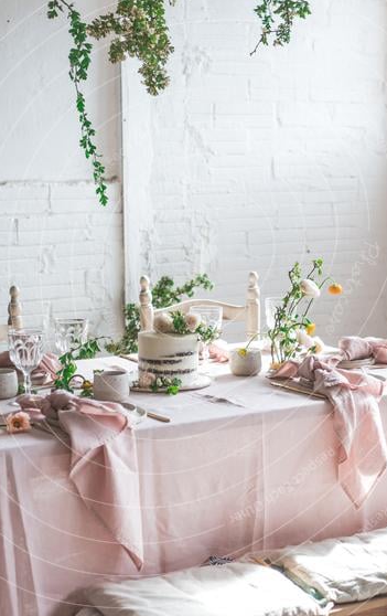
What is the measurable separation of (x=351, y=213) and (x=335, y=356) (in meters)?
2.02

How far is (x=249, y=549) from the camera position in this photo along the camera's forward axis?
2798mm

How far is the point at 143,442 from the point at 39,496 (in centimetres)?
28

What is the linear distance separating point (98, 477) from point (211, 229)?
7.80ft

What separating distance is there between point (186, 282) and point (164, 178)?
0.44m

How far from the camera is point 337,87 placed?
5038mm

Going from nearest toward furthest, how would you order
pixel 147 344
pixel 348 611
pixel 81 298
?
1. pixel 348 611
2. pixel 147 344
3. pixel 81 298

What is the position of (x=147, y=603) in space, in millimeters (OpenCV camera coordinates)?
(-96, 610, 2361)

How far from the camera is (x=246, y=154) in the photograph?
4.84m

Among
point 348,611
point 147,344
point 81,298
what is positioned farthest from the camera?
point 81,298

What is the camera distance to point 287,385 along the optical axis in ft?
9.97

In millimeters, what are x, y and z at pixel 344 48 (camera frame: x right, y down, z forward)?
(674, -1158, 5039)

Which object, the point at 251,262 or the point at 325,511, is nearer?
the point at 325,511

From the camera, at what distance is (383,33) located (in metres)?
5.15

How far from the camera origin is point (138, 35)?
11.5 ft

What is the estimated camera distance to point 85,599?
2.52 m

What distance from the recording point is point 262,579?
2.50 meters

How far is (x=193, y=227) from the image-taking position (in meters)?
4.75

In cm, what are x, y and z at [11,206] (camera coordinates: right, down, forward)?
(-69, -38, 431)

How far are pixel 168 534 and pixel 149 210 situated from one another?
2175 mm

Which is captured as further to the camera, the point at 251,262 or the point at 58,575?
the point at 251,262

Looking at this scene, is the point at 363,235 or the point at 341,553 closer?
the point at 341,553

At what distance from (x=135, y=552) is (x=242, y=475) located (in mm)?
357
